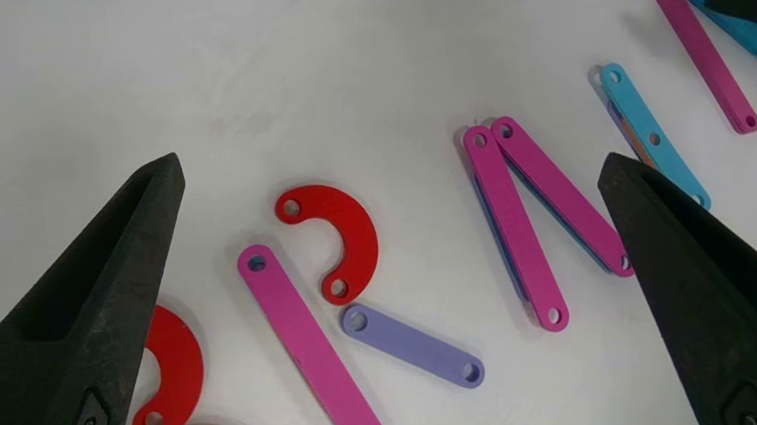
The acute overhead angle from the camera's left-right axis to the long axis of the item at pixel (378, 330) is 23 deg.
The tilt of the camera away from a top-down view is 20 deg.
